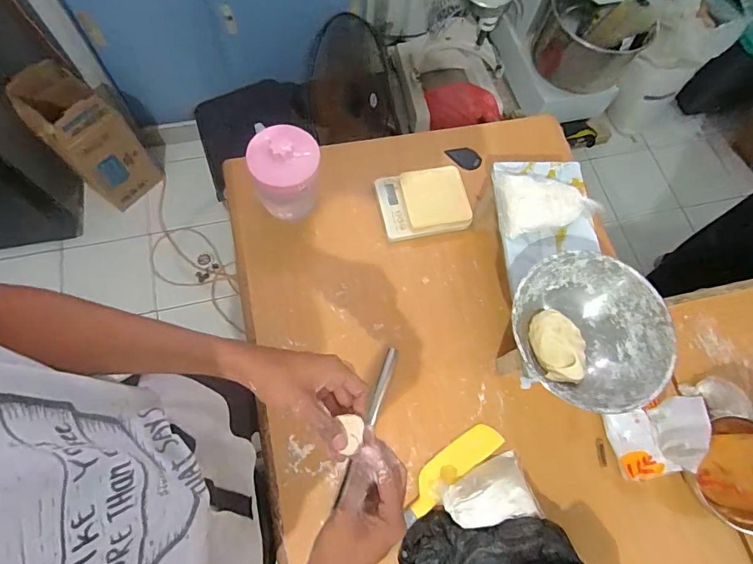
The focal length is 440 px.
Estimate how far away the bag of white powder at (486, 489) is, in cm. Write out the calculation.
Edges: (444, 509), (523, 472)
Actual size ≈ 13.5 cm
Size in pixels = sqrt((523 - 444)^2 + (509 - 472)^2) = 87 px
Distance from the camera = focal length * actual size / size in pixels = 440 * 13.5 / 87 = 68.3 cm
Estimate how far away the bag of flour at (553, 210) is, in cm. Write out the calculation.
Edges: (501, 223), (599, 205)
Actual size ≈ 16.3 cm
Size in pixels = sqrt((599 - 501)^2 + (223 - 205)^2) = 100 px
Distance from the camera = focal length * actual size / size in pixels = 440 * 16.3 / 100 = 71.7 cm
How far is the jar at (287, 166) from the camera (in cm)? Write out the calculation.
Edges: (283, 124), (283, 219)
Actual size ≈ 17.0 cm
Size in pixels = 219 - 124 = 95 px
Distance from the camera = focal length * actual size / size in pixels = 440 * 17.0 / 95 = 78.7 cm
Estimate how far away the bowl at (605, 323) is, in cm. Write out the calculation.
Edges: (512, 332), (674, 332)
Actual size ≈ 23.0 cm
Size in pixels = 674 - 512 = 162 px
Distance from the camera = focal length * actual size / size in pixels = 440 * 23.0 / 162 = 62.5 cm
